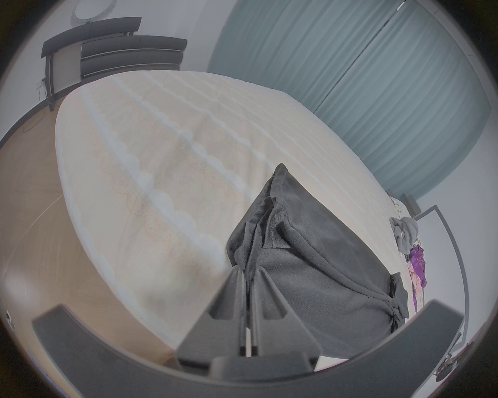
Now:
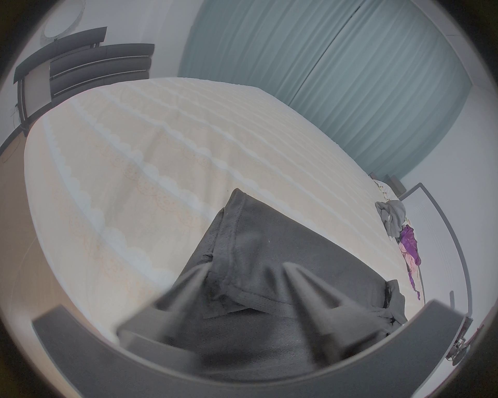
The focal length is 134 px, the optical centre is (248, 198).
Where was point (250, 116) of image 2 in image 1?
[281, 118]
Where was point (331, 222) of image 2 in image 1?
[350, 224]
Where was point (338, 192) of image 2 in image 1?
[356, 200]
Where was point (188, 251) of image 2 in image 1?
[231, 222]
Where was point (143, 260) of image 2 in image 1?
[189, 224]
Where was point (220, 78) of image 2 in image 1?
[248, 80]
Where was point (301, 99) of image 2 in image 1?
[325, 108]
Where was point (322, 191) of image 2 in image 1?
[343, 196]
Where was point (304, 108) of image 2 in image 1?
[328, 118]
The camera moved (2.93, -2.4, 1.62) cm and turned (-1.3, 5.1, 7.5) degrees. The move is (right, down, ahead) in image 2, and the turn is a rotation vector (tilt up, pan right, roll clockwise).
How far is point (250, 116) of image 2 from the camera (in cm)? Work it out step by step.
Match in image 1: (281, 118)
Lens distortion: too large to triangulate
Depth by eye ≈ 36.7 cm
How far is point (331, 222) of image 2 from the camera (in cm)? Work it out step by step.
Match in image 1: (350, 224)
Lens distortion: too large to triangulate
Depth by eye ≈ 23.8 cm
